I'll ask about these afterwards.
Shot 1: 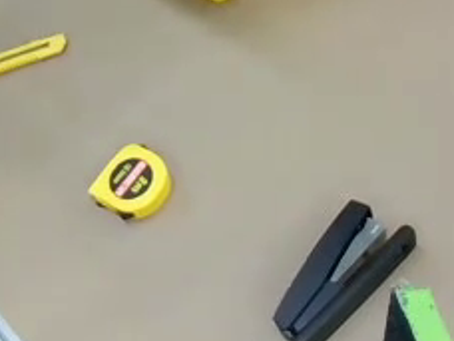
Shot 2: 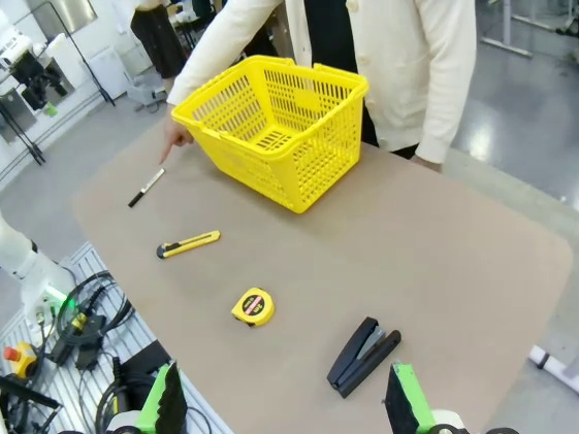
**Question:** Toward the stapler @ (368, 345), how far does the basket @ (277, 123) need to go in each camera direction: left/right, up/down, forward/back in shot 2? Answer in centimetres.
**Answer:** Right by 13.4 centimeters / down by 45.8 centimeters / back by 38.2 centimeters.

